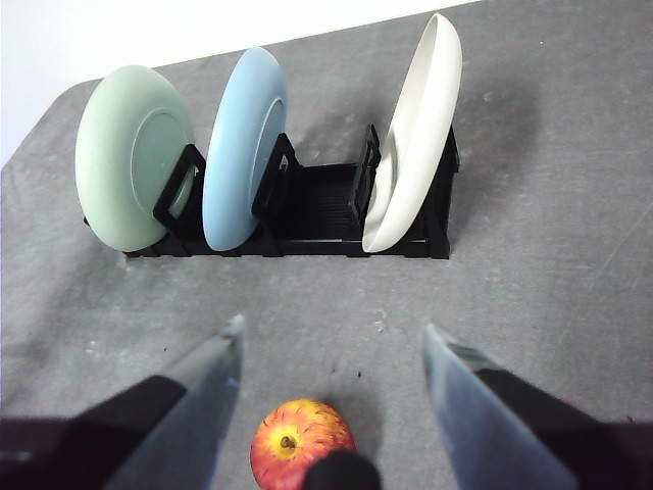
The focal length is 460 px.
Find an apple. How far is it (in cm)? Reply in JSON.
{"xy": [298, 444], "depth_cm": 31.3}
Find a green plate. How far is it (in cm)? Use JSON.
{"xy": [128, 153], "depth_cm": 43.2}
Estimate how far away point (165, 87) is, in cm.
48.1
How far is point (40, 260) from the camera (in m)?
0.635
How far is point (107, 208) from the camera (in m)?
0.429
